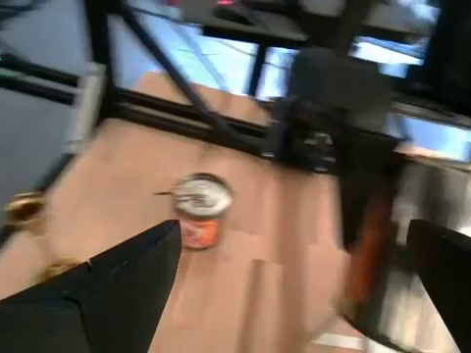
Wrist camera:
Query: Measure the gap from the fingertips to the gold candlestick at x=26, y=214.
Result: 11.1 in
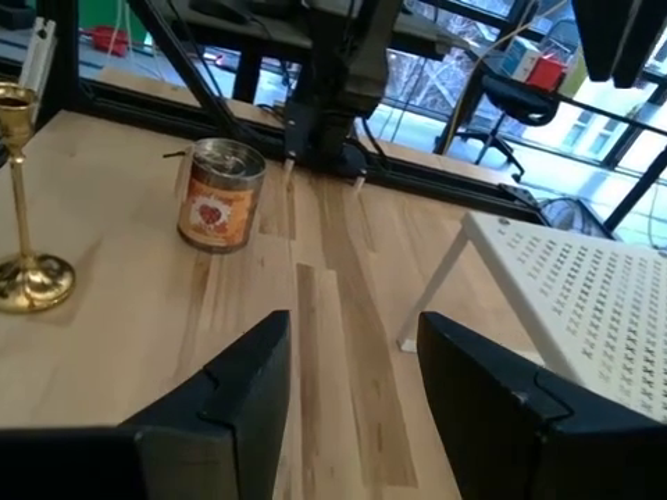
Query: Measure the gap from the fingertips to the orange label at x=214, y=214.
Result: 13.5 in
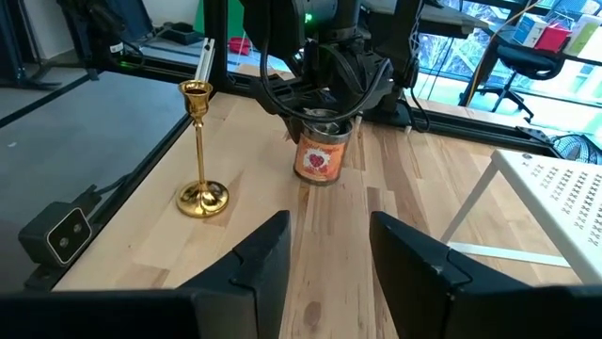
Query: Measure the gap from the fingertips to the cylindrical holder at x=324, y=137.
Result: 12.2 in
